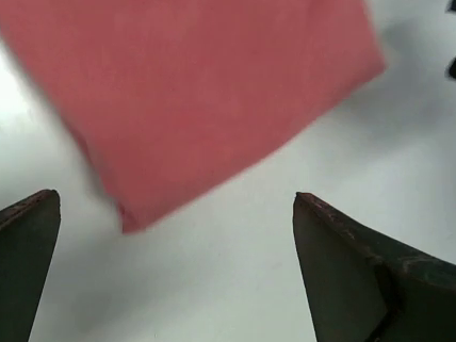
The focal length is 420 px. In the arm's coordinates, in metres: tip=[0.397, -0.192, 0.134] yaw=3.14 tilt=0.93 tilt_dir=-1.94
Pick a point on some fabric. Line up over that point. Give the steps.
Fabric: at (189, 28)
Spot straight below the gripper: (101, 175)
Gap right in the picture ≈ 0.058 m
Gap up in the picture ≈ 0.094 m
Picture right, in the arm's axes = (cos(yaw), sin(yaw)) = (cos(3.14), sin(3.14)) = (-1.000, 0.002)
Picture up, in the arm's axes = (-sin(yaw), cos(yaw)) = (-0.002, -1.000)
Move = gap right × picture right + gap up × picture up = 0.058 × (-1.000, 0.002) + 0.094 × (-0.002, -1.000) = (-0.058, -0.094) m
New position = tip + move = (0.397, -0.192) + (-0.058, -0.094) = (0.339, -0.286) m
Distance to move = √((-0.058)² + (-0.094)²) = 0.110 m
Already lined up (within 0.02 m)? 0.110 ≥ 0.02, so no
